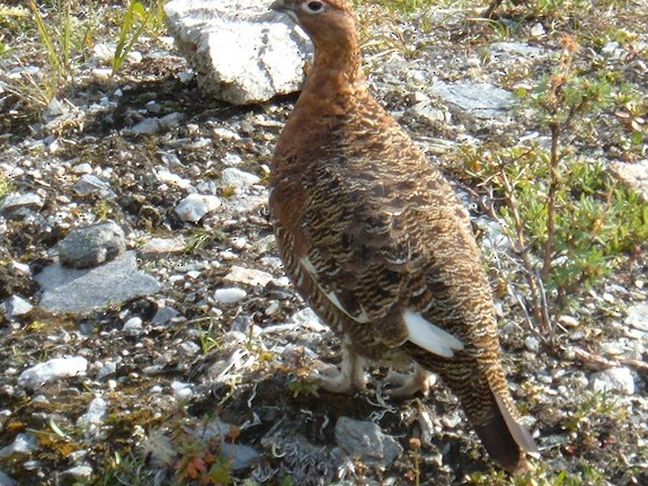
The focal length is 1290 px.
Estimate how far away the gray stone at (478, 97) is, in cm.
526.2
